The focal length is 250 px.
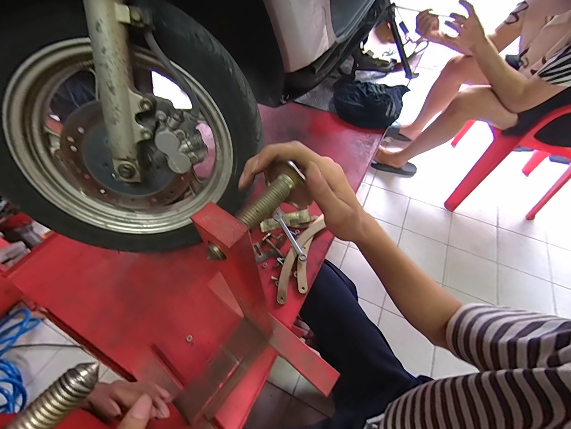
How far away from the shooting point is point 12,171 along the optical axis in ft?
1.316

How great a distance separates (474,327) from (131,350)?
549mm

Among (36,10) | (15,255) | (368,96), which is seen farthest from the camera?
(15,255)

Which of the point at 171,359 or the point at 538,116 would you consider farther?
the point at 538,116

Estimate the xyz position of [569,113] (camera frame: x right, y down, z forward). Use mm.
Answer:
(946, -335, 848)

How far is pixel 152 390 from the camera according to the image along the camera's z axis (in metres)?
0.244

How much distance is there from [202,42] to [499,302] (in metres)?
1.325

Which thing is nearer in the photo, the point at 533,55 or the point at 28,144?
the point at 28,144

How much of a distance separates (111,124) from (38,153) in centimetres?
18.5

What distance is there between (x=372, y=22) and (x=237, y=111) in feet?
1.836

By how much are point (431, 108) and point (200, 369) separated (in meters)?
1.521

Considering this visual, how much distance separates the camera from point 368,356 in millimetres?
521

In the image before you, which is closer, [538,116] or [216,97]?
[216,97]

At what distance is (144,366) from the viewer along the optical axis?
17.26 inches

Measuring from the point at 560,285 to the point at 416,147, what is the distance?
0.826 meters

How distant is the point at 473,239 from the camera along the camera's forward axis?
1.192 meters

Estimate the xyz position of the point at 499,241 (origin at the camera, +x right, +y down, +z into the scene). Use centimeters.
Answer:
(99.7, 12.4, 118.4)

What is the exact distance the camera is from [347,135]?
831 millimetres

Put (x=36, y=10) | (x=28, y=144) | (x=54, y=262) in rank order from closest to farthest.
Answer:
(x=36, y=10) < (x=28, y=144) < (x=54, y=262)

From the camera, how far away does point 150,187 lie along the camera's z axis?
1.474ft

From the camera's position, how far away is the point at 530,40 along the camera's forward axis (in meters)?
0.953

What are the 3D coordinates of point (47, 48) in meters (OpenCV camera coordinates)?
(-0.318, -0.222, 0.341)

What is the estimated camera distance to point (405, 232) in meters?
1.200
